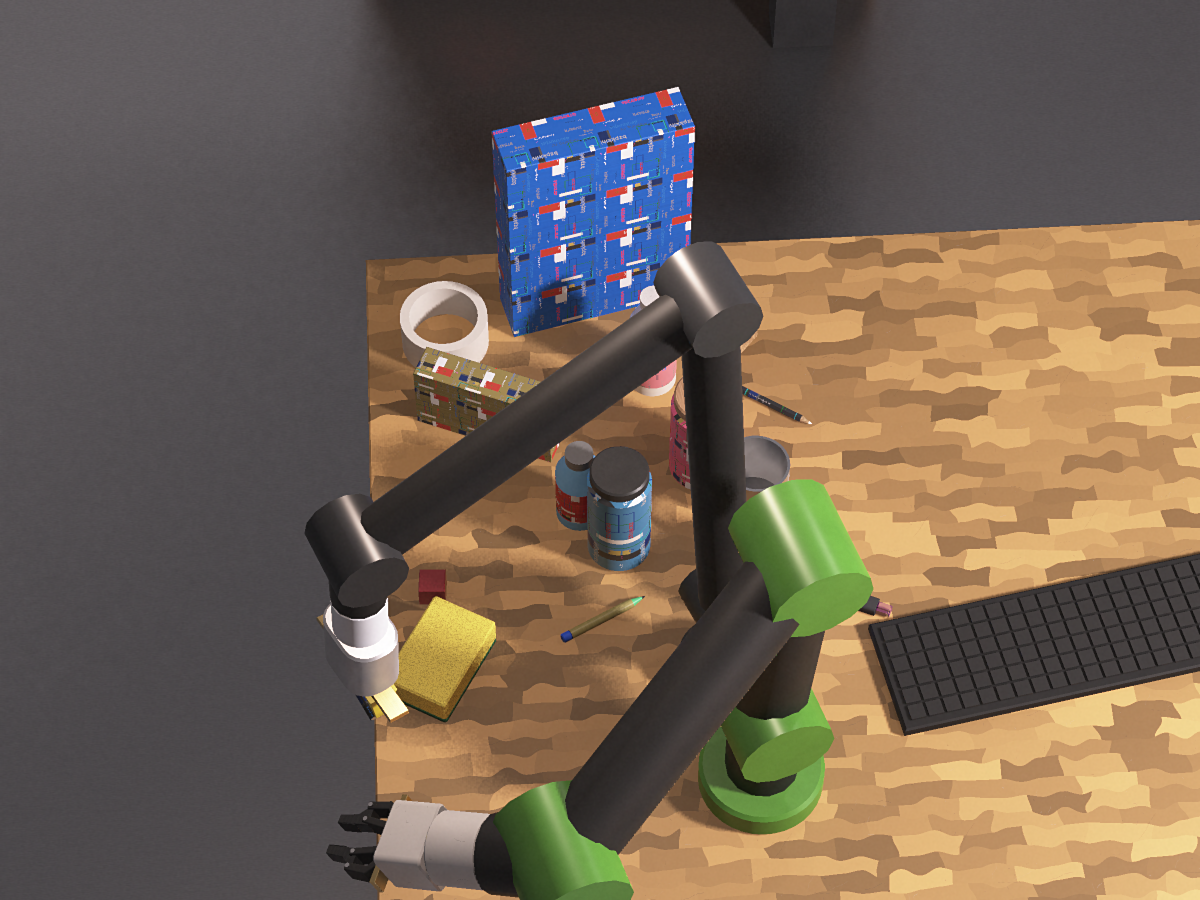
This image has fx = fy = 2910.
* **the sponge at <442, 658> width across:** 0.08 metres
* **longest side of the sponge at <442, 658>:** 0.12 metres
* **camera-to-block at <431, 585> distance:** 3.05 metres
